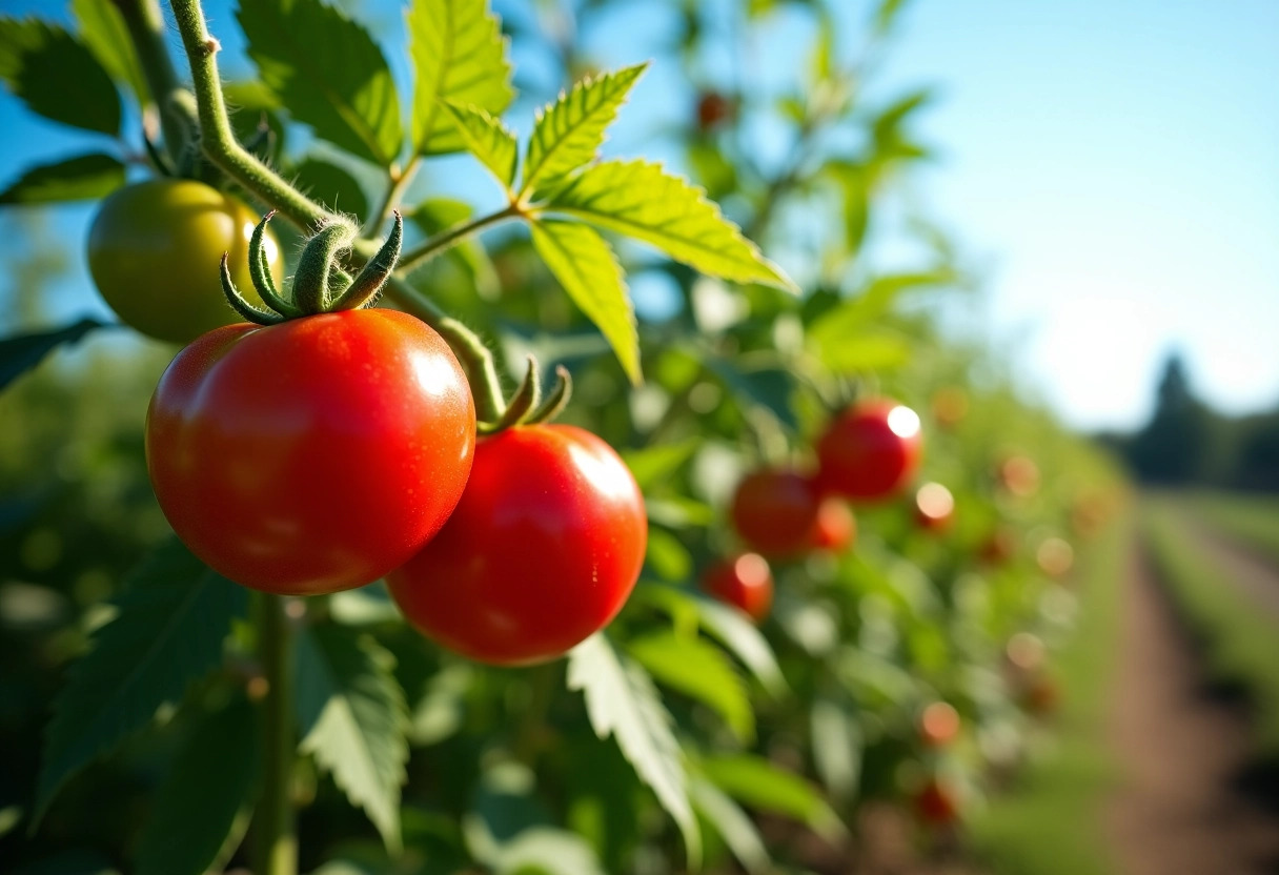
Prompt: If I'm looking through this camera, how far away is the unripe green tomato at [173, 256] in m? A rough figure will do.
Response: 0.21

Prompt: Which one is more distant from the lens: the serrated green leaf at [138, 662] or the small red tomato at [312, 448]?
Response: serrated green leaf

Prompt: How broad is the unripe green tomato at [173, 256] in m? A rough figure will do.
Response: 0.05

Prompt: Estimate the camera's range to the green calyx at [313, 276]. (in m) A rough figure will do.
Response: 0.17

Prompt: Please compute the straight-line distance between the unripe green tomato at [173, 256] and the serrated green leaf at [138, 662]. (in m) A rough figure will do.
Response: 0.10

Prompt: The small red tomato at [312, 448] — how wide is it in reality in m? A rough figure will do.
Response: 0.06

